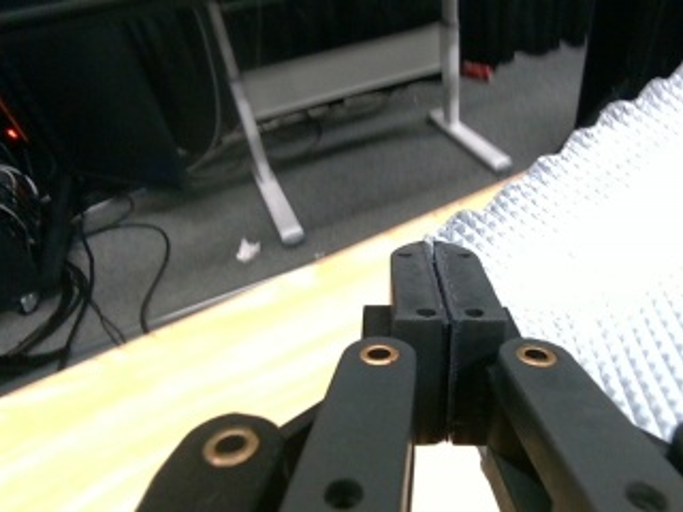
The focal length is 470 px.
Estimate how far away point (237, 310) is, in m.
0.367
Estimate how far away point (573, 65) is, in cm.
214.8
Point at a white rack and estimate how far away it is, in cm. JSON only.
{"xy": [304, 82], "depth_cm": 148.3}
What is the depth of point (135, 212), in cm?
159.8
